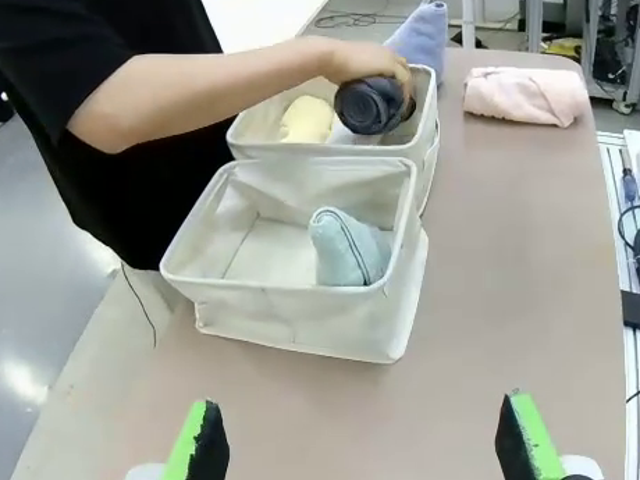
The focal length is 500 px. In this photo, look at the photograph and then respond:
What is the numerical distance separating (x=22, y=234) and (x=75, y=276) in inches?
25.45

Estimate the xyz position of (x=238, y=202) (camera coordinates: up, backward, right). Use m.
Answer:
(0.055, -0.725, -0.118)

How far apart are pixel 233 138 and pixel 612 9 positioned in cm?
261.6

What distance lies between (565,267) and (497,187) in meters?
0.179

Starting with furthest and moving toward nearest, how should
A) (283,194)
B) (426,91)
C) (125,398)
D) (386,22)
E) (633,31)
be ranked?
1. (386,22)
2. (633,31)
3. (125,398)
4. (426,91)
5. (283,194)

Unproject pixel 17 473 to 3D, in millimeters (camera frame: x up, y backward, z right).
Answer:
(-839, -1491, -1142)

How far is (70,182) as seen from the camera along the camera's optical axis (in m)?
0.688

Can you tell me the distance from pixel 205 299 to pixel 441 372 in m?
0.291

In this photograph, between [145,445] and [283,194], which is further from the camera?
[283,194]

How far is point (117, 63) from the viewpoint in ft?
1.605

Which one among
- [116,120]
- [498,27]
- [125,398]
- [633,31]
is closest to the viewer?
[116,120]

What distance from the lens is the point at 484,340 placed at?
57.1 cm

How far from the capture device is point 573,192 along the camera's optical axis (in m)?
0.708

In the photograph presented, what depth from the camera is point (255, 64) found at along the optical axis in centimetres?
52.0

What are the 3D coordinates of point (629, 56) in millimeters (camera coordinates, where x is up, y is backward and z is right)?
(981, -2140, 1574)

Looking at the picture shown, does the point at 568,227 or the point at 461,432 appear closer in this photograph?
the point at 461,432

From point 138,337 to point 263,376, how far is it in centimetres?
139.9

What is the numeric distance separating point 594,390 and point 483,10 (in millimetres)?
3361

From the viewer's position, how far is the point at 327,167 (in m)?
0.658

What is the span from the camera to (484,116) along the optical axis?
0.866 meters

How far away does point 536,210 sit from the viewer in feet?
2.282

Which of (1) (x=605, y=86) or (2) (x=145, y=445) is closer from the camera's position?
(2) (x=145, y=445)

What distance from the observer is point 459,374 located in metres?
0.546
